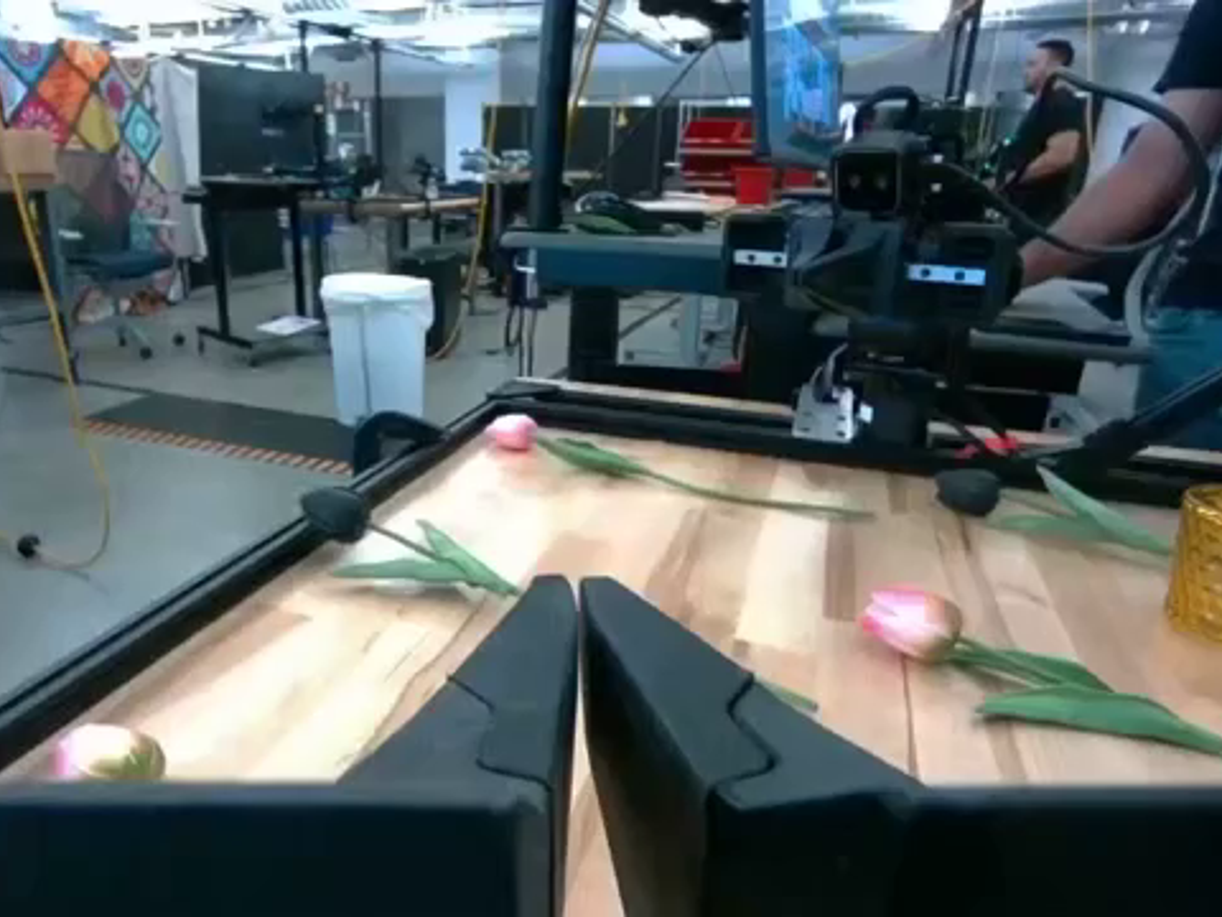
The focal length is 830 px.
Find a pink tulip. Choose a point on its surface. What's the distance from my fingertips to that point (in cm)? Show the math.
Where the fingertips would meet: pixel (580, 610), depth ≈ 11.0 cm
Pink tulip: pixel (912, 620), depth ≈ 42.3 cm
Forward = object depth - fingertip depth = 42.3 - 11.0 = 31.3 cm
Right of the fingertips ≈ 20.1 cm
Down from the fingertips ≈ 6.0 cm
Distance = sqrt(forward^2 + right^2 + down^2) = sqrt(31.3^2 + 20.1^2 + 6.0^2) = 37.7 cm
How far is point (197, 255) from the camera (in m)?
5.714
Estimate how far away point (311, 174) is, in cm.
467.6
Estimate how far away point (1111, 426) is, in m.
0.637
